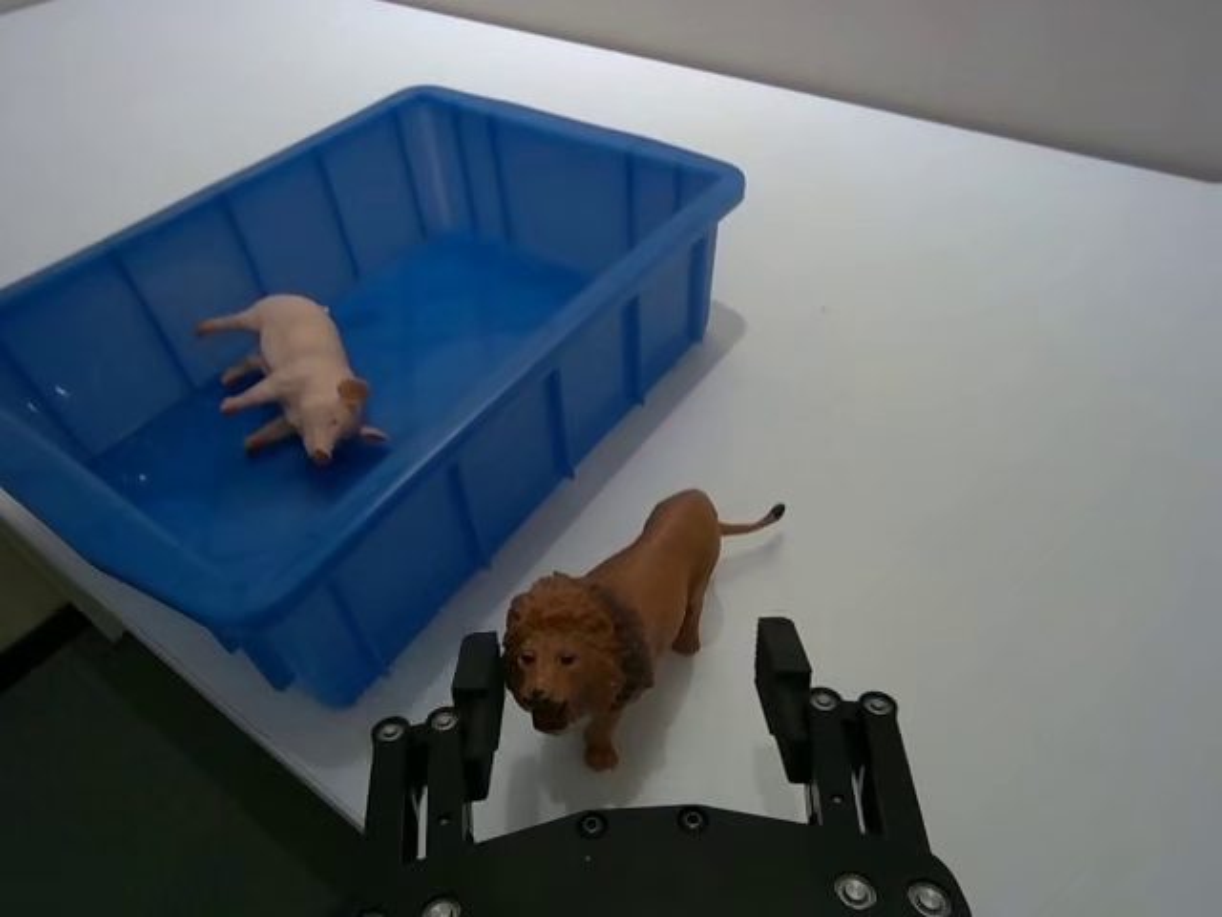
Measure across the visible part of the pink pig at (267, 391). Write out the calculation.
True span ≈ 4.7 cm
Endpoints: (222, 409), (346, 361)
Apparent span = √((346 − 222)² + (409 − 361)²) = 133 px
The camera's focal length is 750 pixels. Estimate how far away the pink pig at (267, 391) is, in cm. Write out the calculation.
Distance from the camera = focal length × true span / apparent span = 750 × 4.7 / 133 = 26.5 cm
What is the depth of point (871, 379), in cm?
31.4
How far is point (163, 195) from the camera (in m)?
0.443
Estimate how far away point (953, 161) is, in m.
0.439
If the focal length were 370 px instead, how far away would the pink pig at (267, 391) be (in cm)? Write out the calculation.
Distance from the camera = focal length × true span / apparent span = 370 × 4.7 / 133 = 13.1 cm
